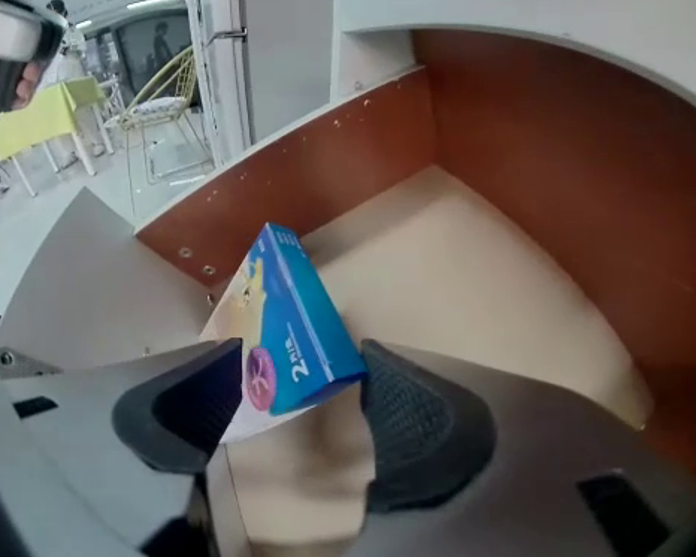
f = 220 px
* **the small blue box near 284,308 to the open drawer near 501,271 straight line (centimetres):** 14.4
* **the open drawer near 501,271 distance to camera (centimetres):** 15.0
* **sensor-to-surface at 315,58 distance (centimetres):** 32.9
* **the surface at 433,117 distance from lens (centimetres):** 16.9
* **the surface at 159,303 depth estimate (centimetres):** 13.6
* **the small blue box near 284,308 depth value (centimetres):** 10.4
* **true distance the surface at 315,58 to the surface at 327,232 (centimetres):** 42.4
